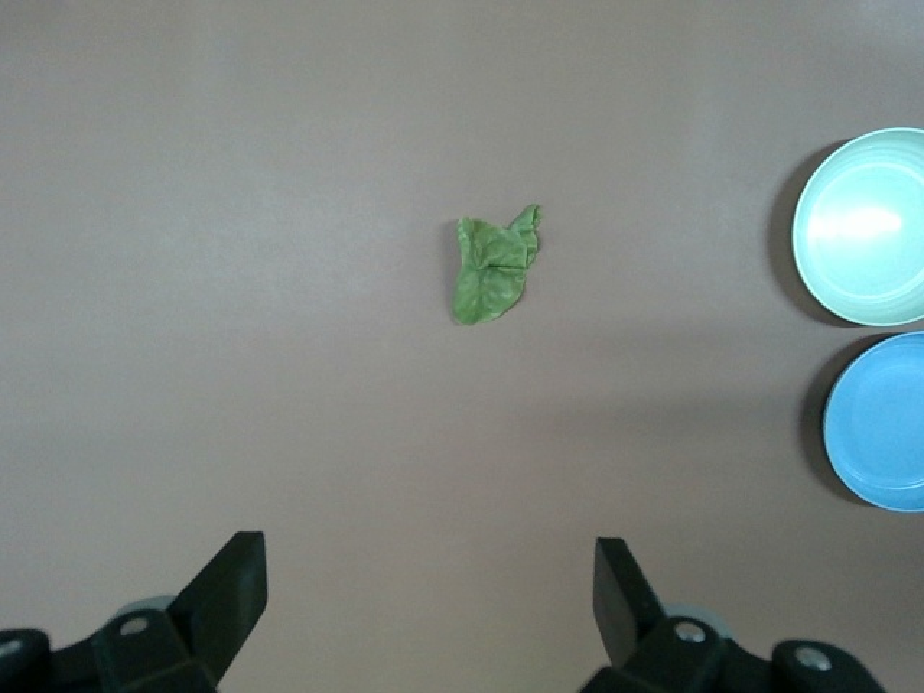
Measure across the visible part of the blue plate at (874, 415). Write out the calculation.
Physical size ≈ 17.1 cm
Edges: (874, 345), (874, 503)
Size in pixels = 503 - 345 = 158 px
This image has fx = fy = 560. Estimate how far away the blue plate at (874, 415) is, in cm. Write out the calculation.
Depth = focal length * physical size / size in pixels = 560 * 17.1 / 158 = 60.6 cm
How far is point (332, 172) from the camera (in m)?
0.58
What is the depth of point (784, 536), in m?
0.62
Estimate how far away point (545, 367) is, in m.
0.60
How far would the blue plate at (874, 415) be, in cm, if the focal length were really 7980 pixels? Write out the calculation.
Depth = focal length * physical size / size in pixels = 7980 * 17.1 / 158 = 863.7 cm
